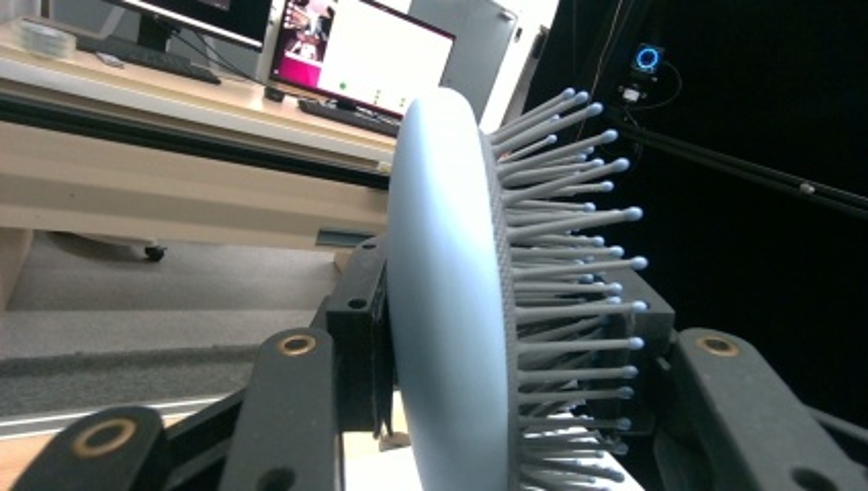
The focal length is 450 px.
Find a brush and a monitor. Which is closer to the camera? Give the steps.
Brush: at (504, 301), depth ≈ 7.1 cm
Monitor: at (359, 54), depth ≈ 157.3 cm
Comparison: 7.1 < 157.3
Closer to the camera: brush
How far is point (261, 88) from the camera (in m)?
1.55
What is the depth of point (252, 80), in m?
1.59
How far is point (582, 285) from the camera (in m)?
0.09
